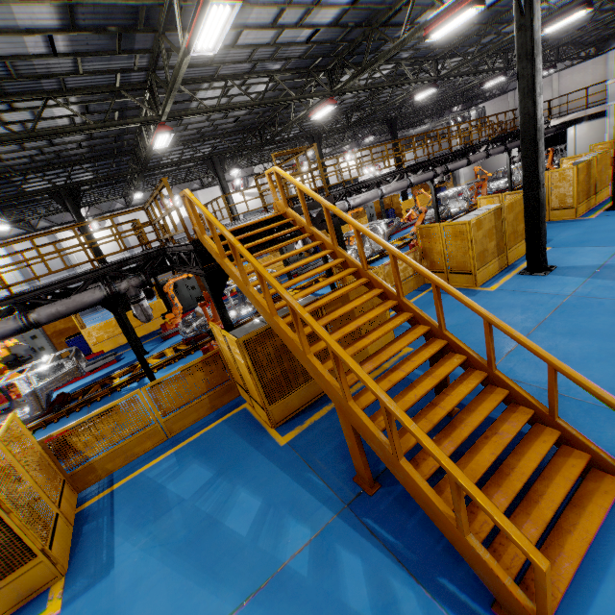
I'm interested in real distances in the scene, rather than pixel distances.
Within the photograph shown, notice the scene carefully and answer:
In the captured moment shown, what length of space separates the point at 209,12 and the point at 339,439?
8.03 meters

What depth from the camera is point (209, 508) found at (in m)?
5.33

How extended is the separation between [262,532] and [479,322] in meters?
7.07

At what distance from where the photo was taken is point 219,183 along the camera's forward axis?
18891mm

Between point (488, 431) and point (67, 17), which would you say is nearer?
point (488, 431)

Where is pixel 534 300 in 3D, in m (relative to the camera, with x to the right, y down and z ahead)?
(6.25, -0.20, 8.46)

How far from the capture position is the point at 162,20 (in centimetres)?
718

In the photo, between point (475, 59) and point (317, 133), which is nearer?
point (475, 59)

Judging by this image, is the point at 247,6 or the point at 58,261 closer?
the point at 247,6

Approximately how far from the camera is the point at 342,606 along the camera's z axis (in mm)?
3566

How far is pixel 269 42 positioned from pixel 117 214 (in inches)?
291

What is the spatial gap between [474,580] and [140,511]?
5498 mm

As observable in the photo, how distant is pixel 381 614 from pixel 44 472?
6.38m

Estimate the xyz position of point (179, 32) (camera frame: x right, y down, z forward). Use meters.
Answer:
(-2.84, -6.10, 6.82)

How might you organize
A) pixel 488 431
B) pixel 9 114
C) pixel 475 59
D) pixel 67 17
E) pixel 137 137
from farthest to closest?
pixel 475 59
pixel 137 137
pixel 9 114
pixel 67 17
pixel 488 431

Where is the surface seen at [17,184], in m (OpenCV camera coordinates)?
(-15.15, -6.46, 16.08)

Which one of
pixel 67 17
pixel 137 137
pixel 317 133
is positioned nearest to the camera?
pixel 67 17

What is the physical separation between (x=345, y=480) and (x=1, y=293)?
33.3 metres

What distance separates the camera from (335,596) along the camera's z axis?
12.1 feet

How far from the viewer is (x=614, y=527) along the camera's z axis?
3.51 meters

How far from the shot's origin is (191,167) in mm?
24891

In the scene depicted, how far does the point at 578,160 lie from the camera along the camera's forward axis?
14.3 m

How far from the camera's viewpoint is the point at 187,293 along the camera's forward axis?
749 inches
